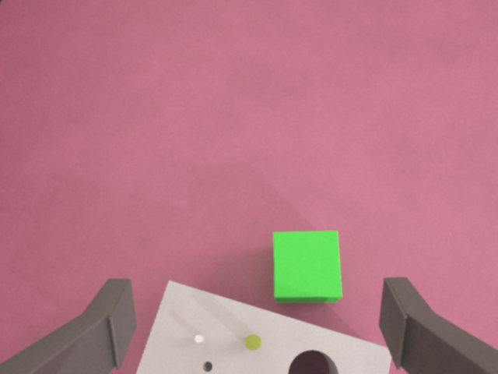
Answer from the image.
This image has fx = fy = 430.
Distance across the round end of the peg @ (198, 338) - 0.005m
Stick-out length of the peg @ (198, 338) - 0.011m
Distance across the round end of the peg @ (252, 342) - 0.010m
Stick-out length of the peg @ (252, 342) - 0.021m
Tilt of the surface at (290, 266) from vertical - 90°
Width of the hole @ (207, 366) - 0.007m
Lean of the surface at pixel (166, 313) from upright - 90°
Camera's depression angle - 70°
